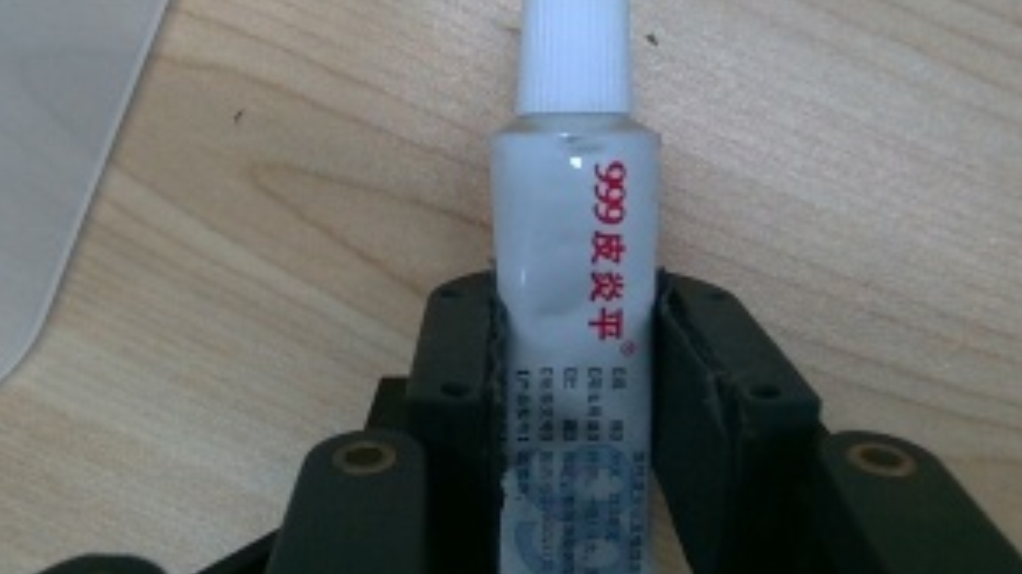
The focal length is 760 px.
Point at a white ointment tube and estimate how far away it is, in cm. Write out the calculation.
Pixel: (579, 201)
Endpoints: (507, 342), (650, 344)
Apparent size = sqrt((650 - 507)^2 + (344 - 342)^2) = 143 px
Physical size ≈ 1.6 cm
Depth = focal length * physical size / apparent size = 760 * 1.6 / 143 = 8.5 cm
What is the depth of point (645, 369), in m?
0.088
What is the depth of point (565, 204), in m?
0.082
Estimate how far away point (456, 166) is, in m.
0.113
